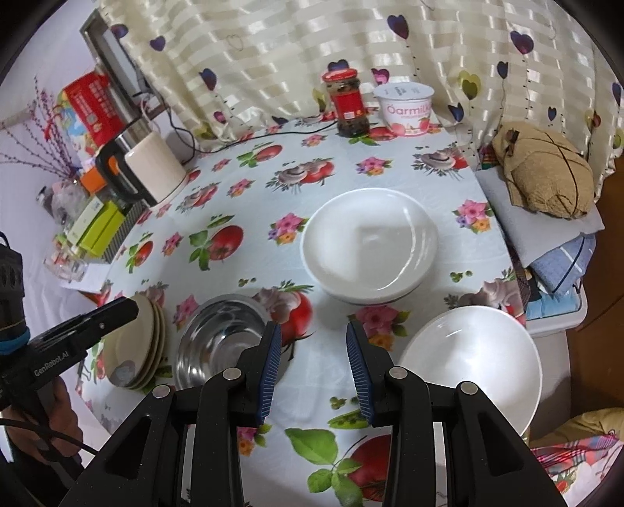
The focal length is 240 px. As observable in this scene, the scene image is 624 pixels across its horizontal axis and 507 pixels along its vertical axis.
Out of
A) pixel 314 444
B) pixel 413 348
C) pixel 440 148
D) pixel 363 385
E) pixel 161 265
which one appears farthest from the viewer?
pixel 161 265

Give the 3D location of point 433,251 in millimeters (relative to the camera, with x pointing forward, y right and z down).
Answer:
(158, 88, -10)

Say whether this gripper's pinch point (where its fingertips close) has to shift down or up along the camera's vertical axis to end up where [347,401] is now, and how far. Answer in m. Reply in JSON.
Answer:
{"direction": "down", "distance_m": 0.081}

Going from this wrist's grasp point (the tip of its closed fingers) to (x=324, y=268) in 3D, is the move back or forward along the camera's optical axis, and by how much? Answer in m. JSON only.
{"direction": "forward", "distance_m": 0.065}

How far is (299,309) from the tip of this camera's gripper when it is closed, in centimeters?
11.8

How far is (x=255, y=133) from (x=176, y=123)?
0.770 feet

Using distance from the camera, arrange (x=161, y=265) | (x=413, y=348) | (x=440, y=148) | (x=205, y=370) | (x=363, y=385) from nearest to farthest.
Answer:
(x=363, y=385) < (x=413, y=348) < (x=205, y=370) < (x=440, y=148) < (x=161, y=265)

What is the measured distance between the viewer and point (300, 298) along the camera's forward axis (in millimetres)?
254

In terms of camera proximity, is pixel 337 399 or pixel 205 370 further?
pixel 205 370

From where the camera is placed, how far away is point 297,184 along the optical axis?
0.372 m

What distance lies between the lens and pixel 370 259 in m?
0.214

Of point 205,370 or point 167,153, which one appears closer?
point 205,370

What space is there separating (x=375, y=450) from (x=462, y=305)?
0.500ft

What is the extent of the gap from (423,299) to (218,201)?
385 mm

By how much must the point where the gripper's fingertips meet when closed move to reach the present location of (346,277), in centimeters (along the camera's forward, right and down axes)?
(7.3, 2.9, -2.6)

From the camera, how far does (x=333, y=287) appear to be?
0.175 metres

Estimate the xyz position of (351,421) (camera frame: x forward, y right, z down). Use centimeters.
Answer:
(17.0, 3.4, 13.2)

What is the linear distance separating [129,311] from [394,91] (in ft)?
1.617

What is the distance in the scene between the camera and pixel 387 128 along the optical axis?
1.331ft

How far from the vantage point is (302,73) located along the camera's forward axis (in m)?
0.420

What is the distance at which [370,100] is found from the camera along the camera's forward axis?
0.447 metres

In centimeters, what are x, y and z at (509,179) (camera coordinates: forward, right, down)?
(37.4, 44.3, -19.2)

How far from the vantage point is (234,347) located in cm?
24.3

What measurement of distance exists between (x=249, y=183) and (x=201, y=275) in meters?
0.200

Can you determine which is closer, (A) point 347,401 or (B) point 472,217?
(A) point 347,401

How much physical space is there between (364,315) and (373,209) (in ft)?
0.329

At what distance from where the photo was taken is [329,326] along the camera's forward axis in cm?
22.7
